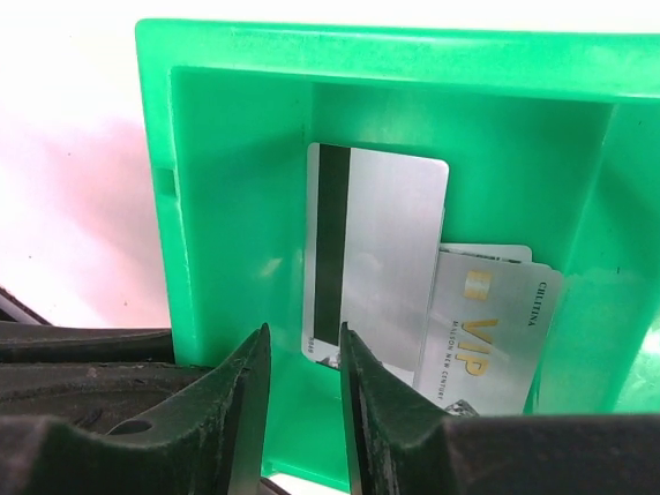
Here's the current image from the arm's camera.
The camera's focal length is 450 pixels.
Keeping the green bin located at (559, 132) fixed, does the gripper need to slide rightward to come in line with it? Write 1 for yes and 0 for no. 1
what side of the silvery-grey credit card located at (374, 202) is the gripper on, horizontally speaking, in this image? left
